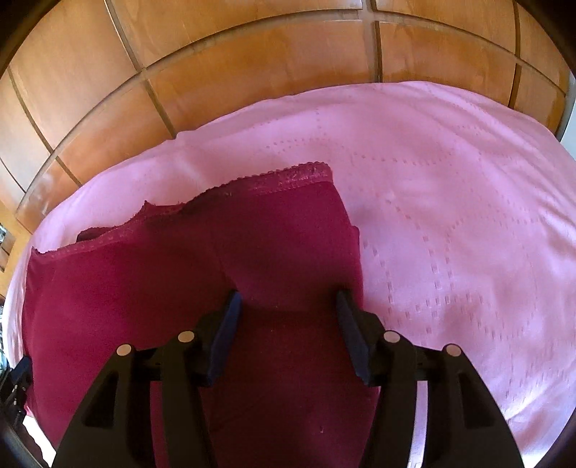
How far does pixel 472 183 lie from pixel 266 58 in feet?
1.11

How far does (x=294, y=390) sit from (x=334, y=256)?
76 millimetres

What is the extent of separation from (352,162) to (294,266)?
0.11 meters

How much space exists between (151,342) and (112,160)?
49.1 centimetres

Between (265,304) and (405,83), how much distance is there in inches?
15.74

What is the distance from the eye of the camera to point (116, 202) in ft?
0.81

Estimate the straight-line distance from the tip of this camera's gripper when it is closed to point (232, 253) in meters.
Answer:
0.04

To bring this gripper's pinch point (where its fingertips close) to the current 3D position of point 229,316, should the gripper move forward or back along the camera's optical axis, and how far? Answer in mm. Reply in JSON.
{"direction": "back", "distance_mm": 31}

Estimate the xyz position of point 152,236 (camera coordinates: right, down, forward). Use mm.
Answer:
(-101, -4, 143)

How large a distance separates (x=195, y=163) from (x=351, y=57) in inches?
12.03

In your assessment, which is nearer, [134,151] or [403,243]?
[403,243]

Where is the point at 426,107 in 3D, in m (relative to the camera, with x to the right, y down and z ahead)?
(0.189, -0.184, 0.221)

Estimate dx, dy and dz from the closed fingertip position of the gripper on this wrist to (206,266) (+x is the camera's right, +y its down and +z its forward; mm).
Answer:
(-52, -21, 1)

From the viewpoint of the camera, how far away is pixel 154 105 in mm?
304

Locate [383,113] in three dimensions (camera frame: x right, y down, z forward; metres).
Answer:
(0.115, -0.154, 0.220)

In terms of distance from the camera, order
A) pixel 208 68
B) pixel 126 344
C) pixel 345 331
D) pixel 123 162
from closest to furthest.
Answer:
pixel 126 344, pixel 345 331, pixel 208 68, pixel 123 162

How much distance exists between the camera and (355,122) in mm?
216

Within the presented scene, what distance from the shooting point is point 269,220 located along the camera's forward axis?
0.438 feet

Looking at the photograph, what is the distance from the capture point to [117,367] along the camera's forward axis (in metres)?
0.05

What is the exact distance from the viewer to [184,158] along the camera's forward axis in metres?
0.25

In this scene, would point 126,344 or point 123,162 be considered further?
point 123,162

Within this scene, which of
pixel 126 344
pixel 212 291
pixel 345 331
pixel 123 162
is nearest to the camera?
pixel 126 344

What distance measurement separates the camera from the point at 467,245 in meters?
0.12

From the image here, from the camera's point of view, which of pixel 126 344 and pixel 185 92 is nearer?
pixel 126 344

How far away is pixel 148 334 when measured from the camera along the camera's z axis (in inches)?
4.41

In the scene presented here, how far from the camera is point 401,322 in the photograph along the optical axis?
0.10 metres

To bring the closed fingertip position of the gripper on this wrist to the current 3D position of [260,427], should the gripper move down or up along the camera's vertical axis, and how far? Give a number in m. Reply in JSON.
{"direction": "down", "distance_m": 0.058}
